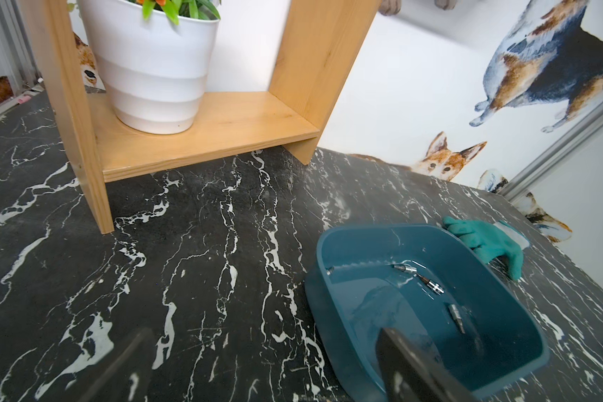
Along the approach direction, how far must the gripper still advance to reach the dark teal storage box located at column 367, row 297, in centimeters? 15.3 centimeters
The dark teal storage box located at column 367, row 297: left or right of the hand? right
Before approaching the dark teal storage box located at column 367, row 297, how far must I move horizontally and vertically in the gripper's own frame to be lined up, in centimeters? right 12.5 centimeters, down 14.0 centimeters
